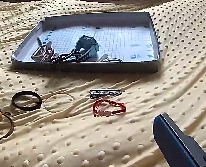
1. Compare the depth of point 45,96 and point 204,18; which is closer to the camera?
Point 45,96.
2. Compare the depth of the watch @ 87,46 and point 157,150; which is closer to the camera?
Point 157,150.
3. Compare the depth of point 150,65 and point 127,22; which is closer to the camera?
Point 150,65.
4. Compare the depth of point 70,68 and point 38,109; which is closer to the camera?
Point 38,109.
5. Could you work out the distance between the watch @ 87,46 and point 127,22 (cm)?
18.7 centimetres.
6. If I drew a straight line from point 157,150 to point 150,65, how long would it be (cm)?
19.6 centimetres.
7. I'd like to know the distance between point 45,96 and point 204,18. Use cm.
49.3 centimetres.
